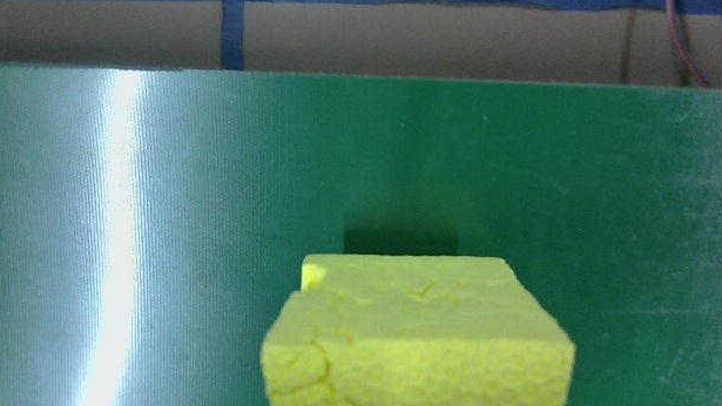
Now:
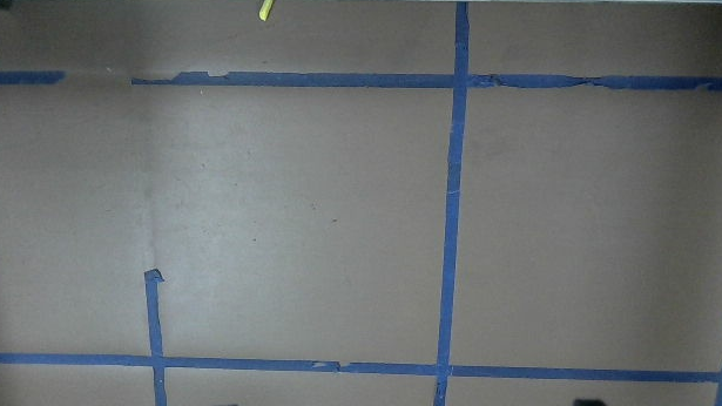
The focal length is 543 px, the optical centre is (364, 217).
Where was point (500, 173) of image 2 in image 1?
out of view
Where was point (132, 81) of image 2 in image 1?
out of view
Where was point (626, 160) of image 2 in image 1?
out of view
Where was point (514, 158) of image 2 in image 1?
out of view
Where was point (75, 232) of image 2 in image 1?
out of view
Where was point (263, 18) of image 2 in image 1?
out of view
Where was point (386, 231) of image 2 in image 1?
out of view
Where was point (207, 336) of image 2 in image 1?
out of view
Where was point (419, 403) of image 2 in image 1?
out of view
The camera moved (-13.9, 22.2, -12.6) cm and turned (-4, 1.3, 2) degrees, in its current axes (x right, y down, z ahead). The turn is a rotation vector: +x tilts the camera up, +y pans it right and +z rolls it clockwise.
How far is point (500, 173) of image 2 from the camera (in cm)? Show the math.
Same point in image 1: out of view, so can't triangulate
Depth by eye ≈ 42.2 cm
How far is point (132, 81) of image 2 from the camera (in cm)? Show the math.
Same point in image 1: out of view, so can't triangulate
Depth by eye ≈ 41.6 cm
